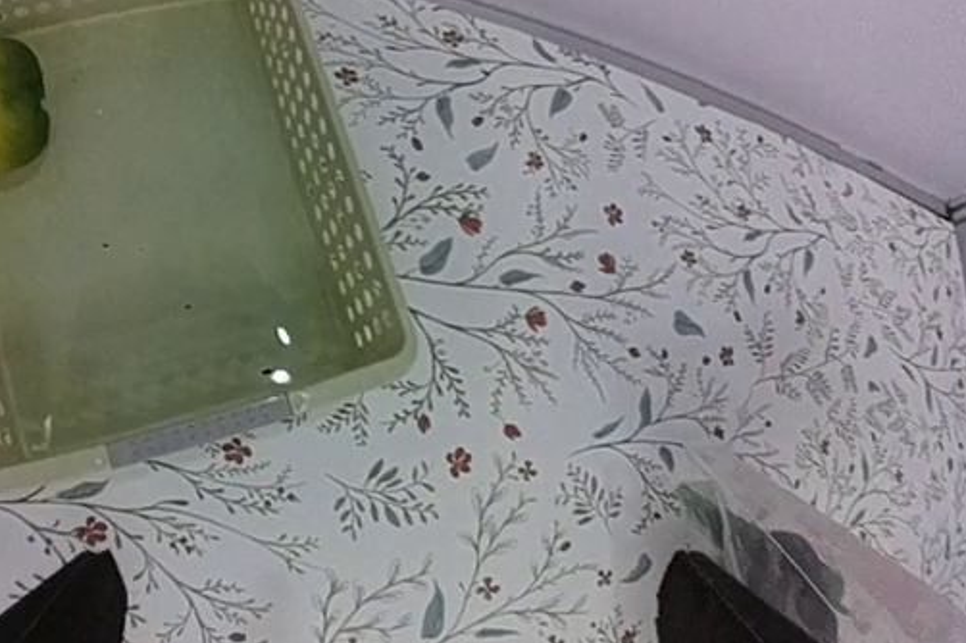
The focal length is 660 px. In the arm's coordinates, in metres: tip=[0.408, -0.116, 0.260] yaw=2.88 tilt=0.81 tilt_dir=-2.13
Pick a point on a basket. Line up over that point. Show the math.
Basket: at (337, 178)
Where the gripper would land: (249, 509)
Gap right in the picture ≈ 0.031 m
Gap up in the picture ≈ 0.165 m
Picture right, in the arm's axes = (cos(yaw), sin(yaw)) = (cos(2.88), sin(2.88)) = (-0.966, 0.259)
Picture up, in the arm's axes = (-sin(yaw), cos(yaw)) = (-0.259, -0.966)
Move = gap right × picture right + gap up × picture up = 0.031 × (-0.966, 0.259) + 0.165 × (-0.259, -0.966) = (-0.073, -0.151) m
Goal = tip + move = (0.408, -0.116) + (-0.073, -0.151) = (0.335, -0.267) m
Length of the move = √((-0.073)² + (-0.151)²) = 0.168 m
Already lined up (within 0.02 m)? 0.168 ≥ 0.02, so no
